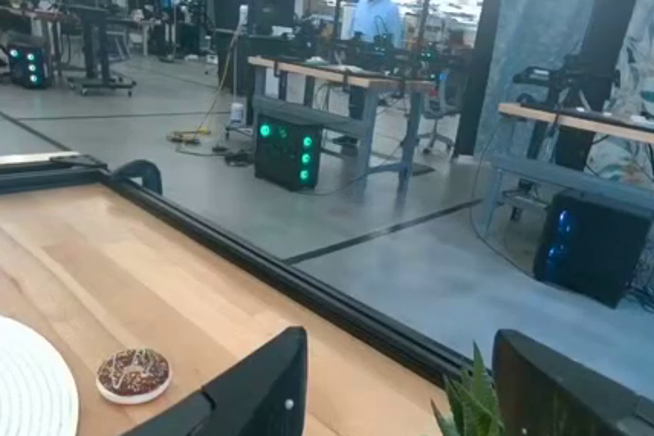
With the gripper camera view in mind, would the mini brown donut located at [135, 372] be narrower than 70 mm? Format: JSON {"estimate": true}
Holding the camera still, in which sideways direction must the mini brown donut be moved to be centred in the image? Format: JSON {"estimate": "right"}
